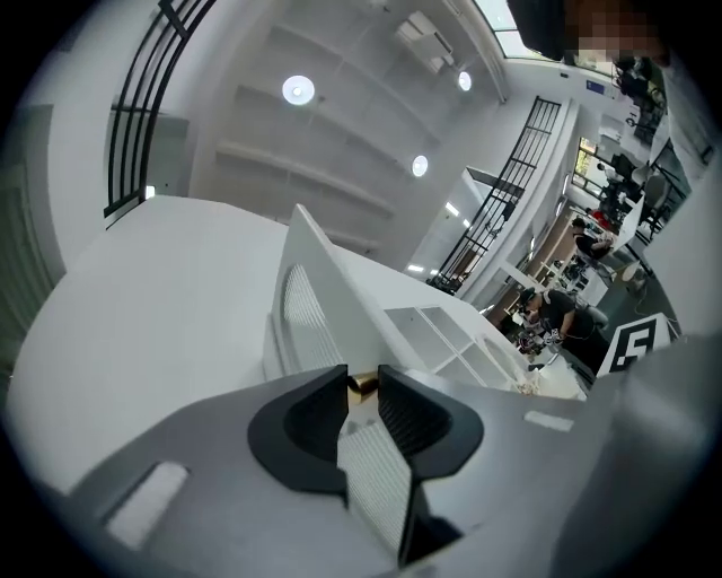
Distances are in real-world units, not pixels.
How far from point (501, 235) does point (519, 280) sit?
1.075 m

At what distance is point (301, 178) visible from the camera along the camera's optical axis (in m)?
3.337

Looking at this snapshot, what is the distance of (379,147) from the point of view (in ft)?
11.420

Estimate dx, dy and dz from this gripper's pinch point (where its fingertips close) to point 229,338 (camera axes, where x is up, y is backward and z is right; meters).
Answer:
(-0.128, -0.391, -0.481)

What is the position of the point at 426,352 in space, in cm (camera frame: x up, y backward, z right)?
(-32.1, -77.2, 31.2)

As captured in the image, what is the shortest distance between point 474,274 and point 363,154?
395.0 cm

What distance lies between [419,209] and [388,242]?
145.0 cm

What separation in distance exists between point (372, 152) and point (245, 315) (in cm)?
456.0

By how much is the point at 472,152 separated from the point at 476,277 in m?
3.653

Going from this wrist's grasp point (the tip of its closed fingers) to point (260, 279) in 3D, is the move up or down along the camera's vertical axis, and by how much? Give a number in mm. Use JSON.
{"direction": "up", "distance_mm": 94}

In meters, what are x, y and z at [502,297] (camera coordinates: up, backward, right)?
(-0.416, -5.685, 5.575)

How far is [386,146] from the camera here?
137.70 inches

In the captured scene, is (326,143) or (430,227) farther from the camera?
(430,227)

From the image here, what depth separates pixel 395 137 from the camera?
11.045 feet

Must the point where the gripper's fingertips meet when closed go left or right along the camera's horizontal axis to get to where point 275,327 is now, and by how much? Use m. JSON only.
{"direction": "left", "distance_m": 0.215}

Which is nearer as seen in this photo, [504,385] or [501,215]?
[504,385]

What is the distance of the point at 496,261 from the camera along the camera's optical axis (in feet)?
10.754

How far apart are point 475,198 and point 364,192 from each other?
169.67 inches

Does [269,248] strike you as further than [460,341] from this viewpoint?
Yes

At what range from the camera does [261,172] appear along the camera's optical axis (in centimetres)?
283.0

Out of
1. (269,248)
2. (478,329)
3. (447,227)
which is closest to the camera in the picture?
(269,248)

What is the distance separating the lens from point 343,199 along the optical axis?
13.524 ft

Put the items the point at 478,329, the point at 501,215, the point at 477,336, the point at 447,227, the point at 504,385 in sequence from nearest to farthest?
1. the point at 504,385
2. the point at 477,336
3. the point at 478,329
4. the point at 501,215
5. the point at 447,227

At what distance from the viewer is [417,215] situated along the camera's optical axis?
5.099 m

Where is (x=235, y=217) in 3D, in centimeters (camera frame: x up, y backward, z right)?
(60.8, -121.8, -111.1)

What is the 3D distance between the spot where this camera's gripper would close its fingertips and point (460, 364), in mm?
734

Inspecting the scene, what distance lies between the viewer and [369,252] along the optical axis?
5.664 meters
